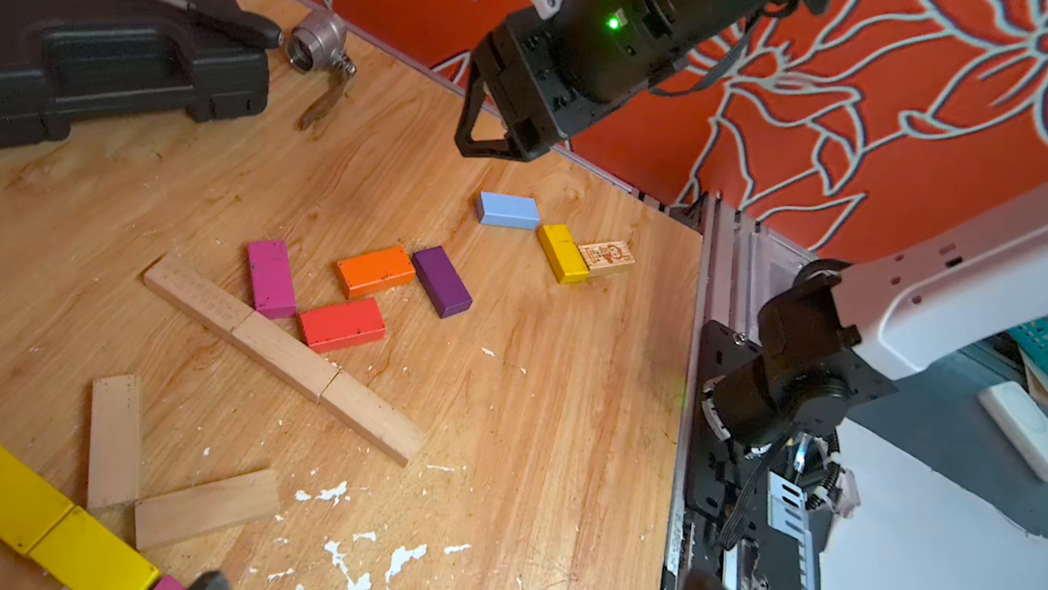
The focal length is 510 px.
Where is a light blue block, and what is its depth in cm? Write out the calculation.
Location: (499, 210)
Edges: (476, 206), (538, 215)
Span in pixels = √((538 − 476)² + (215 − 206)²) = 63 px
Physical span ≈ 6.6 cm
Depth = focal length × physical span / span in pixels = 510 × 6.6 / 63 = 53.4 cm
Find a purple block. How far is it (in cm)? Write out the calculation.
Location: (438, 276)
Edges: (424, 250), (458, 313)
Span in pixels = √((458 − 424)² + (313 − 250)²) = 72 px
Physical span ≈ 6.3 cm
Depth = focal length × physical span / span in pixels = 510 × 6.3 / 72 = 44.6 cm
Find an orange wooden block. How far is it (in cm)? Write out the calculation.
Location: (373, 273)
Edges: (342, 281), (410, 262)
Span in pixels = √((410 − 342)² + (281 − 262)²) = 71 px
Physical span ≈ 6.0 cm
Depth = focal length × physical span / span in pixels = 510 × 6.0 / 71 = 43.1 cm
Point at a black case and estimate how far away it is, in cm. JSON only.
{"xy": [45, 49], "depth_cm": 37.8}
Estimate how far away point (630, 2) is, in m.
0.262
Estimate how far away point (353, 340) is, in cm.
39.0
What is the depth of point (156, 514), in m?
0.288
